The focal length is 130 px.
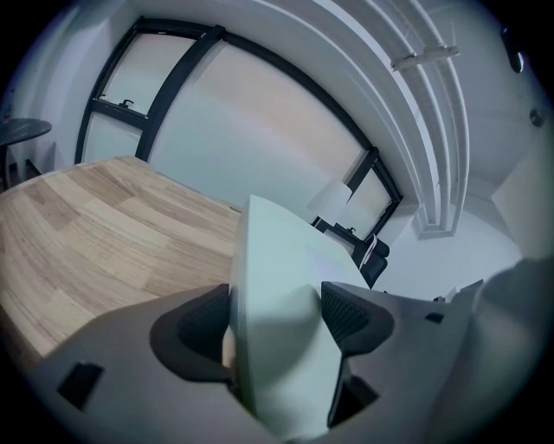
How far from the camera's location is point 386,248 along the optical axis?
3.998 feet

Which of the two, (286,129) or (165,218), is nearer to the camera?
(165,218)

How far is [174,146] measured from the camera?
70.3cm

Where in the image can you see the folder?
[277,287]

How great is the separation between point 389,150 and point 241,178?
1.27 m

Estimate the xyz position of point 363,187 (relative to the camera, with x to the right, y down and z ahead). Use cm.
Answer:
(87.9, -34.9, 117.5)

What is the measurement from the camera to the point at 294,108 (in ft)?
2.54

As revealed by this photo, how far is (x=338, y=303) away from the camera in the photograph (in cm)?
6.6

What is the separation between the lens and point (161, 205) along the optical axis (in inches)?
12.63

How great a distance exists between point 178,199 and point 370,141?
146.6cm

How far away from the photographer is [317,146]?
934 mm

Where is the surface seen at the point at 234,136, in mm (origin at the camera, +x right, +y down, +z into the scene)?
(-295, -586, 782)

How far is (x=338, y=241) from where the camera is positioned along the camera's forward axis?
1.39 meters

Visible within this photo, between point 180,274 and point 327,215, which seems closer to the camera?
point 180,274

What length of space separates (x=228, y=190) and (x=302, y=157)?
2.033 ft

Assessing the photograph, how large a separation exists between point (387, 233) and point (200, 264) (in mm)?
1893

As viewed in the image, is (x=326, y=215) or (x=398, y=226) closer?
(x=326, y=215)

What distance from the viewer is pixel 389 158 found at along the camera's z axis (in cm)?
93.1
